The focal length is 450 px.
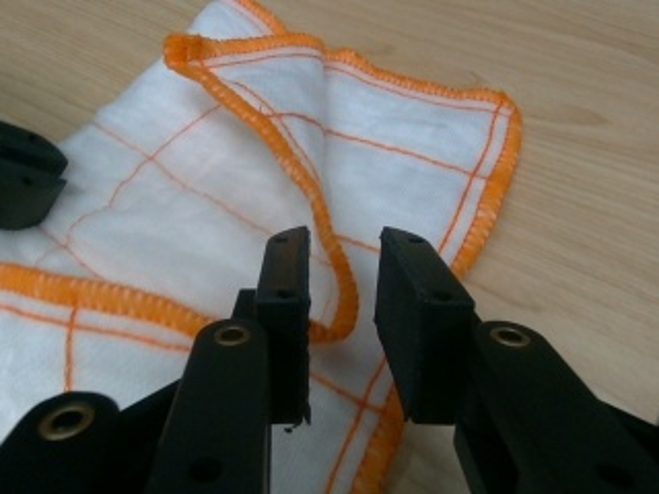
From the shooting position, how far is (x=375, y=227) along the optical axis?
0.477 ft

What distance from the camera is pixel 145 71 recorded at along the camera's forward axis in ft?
0.63

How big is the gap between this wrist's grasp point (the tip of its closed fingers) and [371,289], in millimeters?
17

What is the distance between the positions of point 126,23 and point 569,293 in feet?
0.73

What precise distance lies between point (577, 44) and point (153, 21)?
20.1cm

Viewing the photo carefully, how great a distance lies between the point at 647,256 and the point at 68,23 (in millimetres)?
263

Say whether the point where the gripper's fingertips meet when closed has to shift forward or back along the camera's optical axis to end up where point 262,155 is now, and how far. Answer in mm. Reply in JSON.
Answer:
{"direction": "forward", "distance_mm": 42}

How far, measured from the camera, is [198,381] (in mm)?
60

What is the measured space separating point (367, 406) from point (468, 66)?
155 millimetres

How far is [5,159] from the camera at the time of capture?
0.421ft

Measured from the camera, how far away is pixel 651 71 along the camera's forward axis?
205 mm

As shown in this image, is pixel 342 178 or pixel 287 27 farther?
pixel 287 27

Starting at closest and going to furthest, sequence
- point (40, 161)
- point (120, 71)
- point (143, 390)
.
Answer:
point (143, 390), point (40, 161), point (120, 71)

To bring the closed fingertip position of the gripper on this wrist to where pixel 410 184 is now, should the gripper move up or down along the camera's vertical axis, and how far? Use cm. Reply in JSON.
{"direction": "up", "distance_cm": 2.9}

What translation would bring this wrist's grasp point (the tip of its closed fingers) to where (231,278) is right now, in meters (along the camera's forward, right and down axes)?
(0.006, -0.027, 0.002)

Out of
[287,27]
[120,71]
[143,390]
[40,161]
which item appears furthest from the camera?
[287,27]

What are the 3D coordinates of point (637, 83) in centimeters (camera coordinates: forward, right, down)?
(20.0, 13.2, -7.0)

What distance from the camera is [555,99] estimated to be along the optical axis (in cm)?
19.2

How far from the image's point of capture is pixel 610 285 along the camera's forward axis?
5.76 inches

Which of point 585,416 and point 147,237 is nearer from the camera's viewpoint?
point 585,416

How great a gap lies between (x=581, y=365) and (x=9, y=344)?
14.8 centimetres

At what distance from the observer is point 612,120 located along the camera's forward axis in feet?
0.61

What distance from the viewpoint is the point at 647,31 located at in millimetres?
221

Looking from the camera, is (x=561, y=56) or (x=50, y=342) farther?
(x=561, y=56)

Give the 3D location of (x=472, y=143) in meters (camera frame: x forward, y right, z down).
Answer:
(0.176, 0.055, -0.040)

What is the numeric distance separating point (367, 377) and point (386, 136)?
95 millimetres

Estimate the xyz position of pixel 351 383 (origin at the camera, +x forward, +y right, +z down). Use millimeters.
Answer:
(121, 6, 37)
